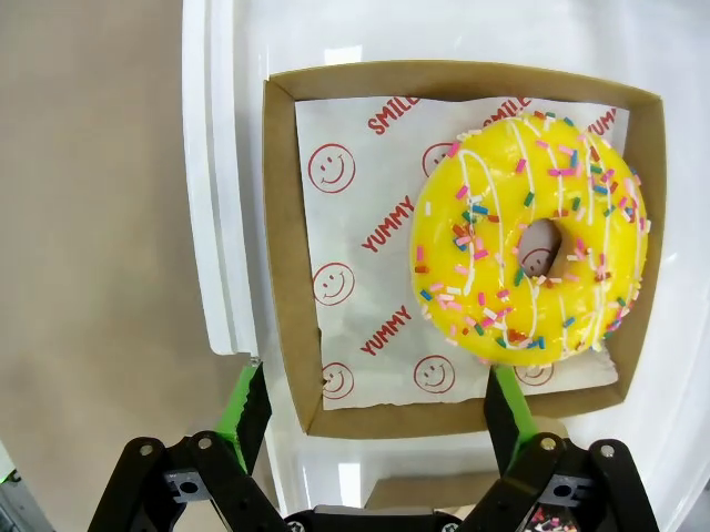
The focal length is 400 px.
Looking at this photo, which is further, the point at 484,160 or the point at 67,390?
the point at 67,390

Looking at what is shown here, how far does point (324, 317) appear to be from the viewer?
0.542 ft

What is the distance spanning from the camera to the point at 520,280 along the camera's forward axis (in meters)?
0.13

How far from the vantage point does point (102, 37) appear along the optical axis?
13.8 centimetres

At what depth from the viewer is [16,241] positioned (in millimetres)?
169

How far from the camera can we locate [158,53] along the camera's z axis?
0.14 m

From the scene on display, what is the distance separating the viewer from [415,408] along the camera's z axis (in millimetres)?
160

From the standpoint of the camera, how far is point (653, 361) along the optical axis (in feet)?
0.56

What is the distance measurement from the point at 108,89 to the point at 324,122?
4.24 inches

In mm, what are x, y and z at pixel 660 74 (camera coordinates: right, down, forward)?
(140, -92, 127)

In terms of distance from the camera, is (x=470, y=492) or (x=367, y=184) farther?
(x=470, y=492)

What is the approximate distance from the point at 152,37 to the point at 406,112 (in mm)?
119

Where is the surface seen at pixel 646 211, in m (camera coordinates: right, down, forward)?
(0.114, -0.025, 0.126)

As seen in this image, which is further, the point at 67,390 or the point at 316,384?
the point at 67,390

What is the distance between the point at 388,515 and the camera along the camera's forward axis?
76 millimetres

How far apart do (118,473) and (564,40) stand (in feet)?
0.69

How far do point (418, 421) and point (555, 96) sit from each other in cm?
13.8

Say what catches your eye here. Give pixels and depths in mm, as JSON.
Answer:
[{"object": "cardboard box", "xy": [286, 222], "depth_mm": 141}]
